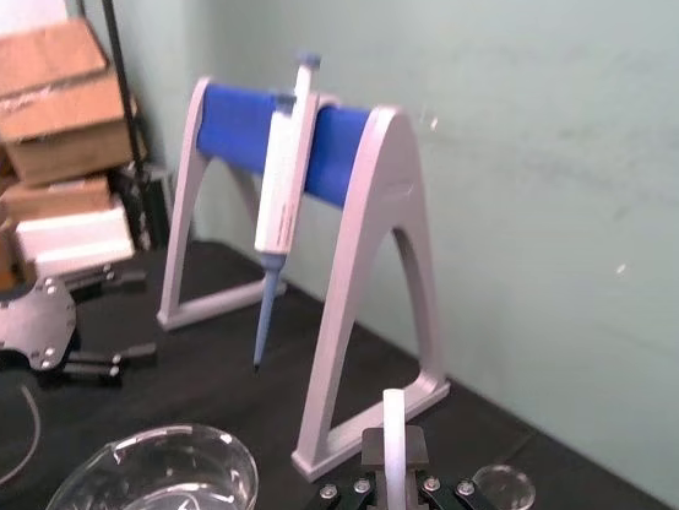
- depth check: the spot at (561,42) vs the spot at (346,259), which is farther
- The spot at (561,42).
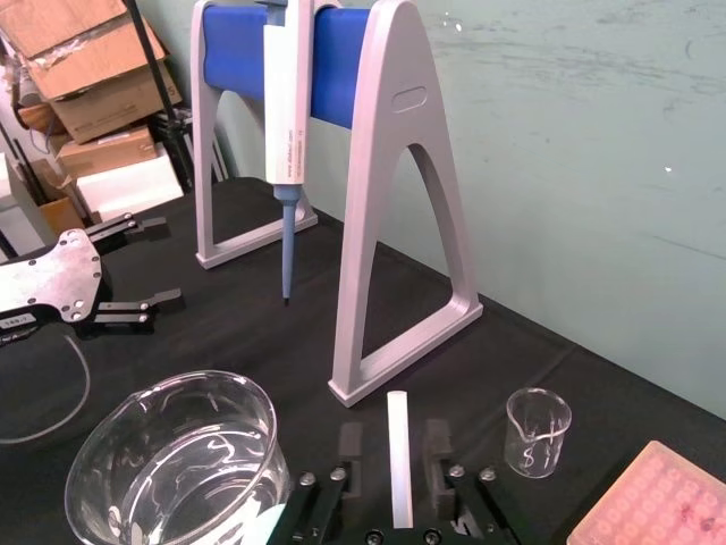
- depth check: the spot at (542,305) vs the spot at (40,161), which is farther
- The spot at (40,161).
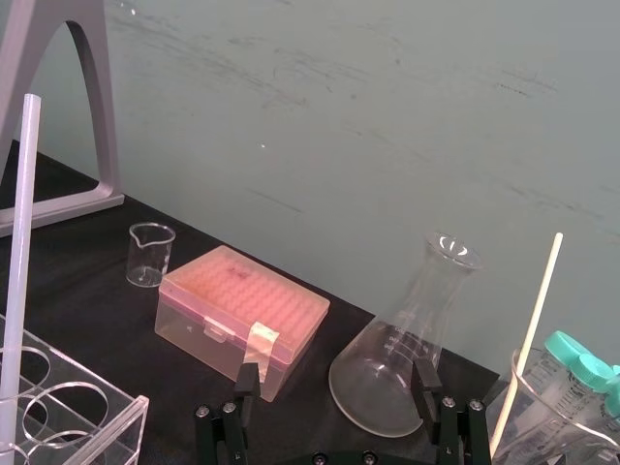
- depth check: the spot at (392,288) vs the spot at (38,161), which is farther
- The spot at (392,288).
